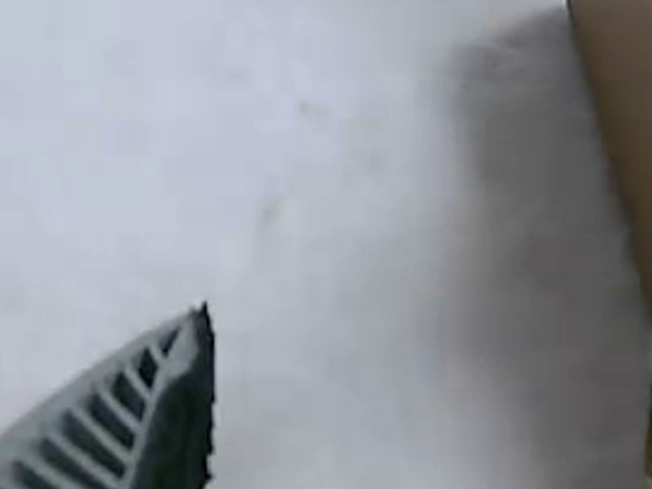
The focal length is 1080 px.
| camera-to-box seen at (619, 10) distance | 25.4 cm |
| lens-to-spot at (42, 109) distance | 28.1 cm |
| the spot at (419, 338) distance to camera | 24.6 cm |
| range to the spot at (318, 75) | 28.8 cm |
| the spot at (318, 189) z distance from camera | 26.8 cm |
